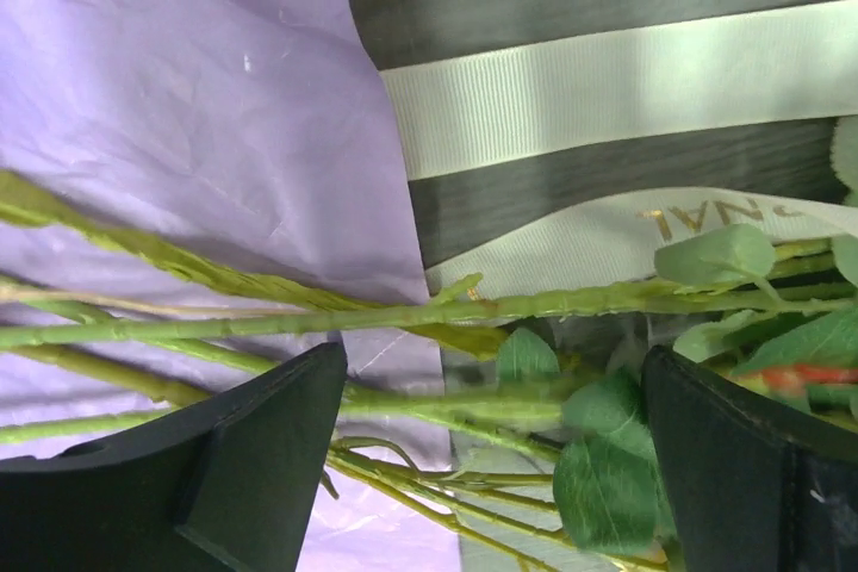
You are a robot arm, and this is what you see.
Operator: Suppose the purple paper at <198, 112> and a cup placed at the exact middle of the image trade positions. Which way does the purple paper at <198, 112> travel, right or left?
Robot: Right
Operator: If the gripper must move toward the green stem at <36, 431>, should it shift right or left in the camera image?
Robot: Left
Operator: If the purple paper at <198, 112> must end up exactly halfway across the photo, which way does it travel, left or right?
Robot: Right
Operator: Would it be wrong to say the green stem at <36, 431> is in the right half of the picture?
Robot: Yes
